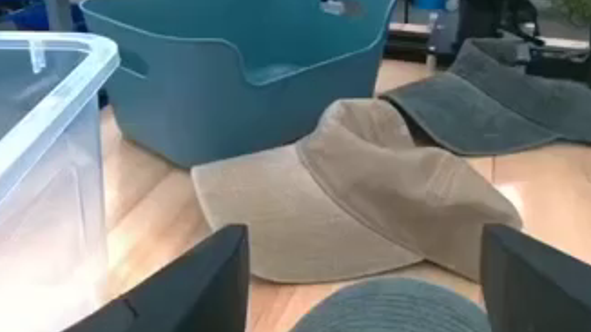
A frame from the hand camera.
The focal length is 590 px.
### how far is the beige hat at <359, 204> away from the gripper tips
Approx. 0.266 metres.

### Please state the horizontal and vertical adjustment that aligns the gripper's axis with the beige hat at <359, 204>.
0.018 metres to the right, then 0.103 metres down.

